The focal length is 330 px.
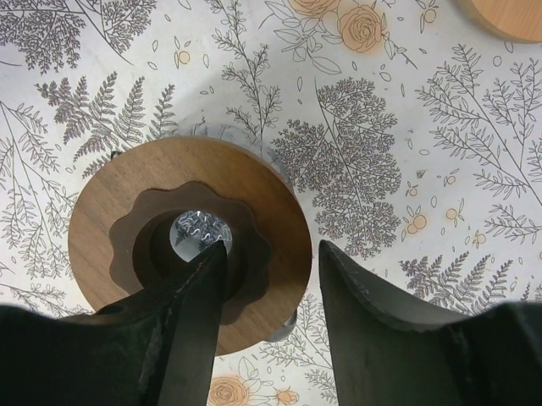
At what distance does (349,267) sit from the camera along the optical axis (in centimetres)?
10.7

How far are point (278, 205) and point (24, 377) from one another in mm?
100

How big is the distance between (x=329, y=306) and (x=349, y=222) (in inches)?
5.35

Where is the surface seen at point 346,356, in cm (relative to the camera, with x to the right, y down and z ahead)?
(2.0, 4.2, 9.2)

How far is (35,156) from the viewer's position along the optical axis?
0.753 feet

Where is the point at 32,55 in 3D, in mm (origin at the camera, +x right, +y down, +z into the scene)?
(-155, -97, 211)

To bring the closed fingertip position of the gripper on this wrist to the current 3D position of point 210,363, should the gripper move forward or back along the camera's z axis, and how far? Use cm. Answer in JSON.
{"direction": "back", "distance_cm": 3.7}

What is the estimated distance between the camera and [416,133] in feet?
0.76

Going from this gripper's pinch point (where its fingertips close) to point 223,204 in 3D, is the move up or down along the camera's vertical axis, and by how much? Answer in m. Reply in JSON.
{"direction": "up", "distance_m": 0.020}

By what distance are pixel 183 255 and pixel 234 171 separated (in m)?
0.15

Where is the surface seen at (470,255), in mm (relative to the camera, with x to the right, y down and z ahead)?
(154, 38, 259)

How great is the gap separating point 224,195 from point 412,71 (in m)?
0.17

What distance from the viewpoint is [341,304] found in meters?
0.10

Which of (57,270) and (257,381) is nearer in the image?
(57,270)

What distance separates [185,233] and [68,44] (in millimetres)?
144

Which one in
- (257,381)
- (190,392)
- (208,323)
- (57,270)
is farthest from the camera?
(257,381)

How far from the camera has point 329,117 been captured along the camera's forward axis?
0.741 feet

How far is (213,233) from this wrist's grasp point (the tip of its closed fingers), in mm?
107

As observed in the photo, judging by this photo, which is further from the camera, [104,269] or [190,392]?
[104,269]

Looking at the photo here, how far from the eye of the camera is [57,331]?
4.0 cm

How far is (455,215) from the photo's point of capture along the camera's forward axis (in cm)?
24.9

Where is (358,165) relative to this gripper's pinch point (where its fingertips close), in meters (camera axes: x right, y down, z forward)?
(0.062, -0.049, 0.087)

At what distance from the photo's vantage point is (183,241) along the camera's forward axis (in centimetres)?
24.9

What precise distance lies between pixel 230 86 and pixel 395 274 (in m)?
0.19

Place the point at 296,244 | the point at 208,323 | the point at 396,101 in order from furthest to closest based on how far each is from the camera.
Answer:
the point at 396,101 > the point at 296,244 > the point at 208,323

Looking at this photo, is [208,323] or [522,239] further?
[522,239]

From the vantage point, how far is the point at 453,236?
25.4cm
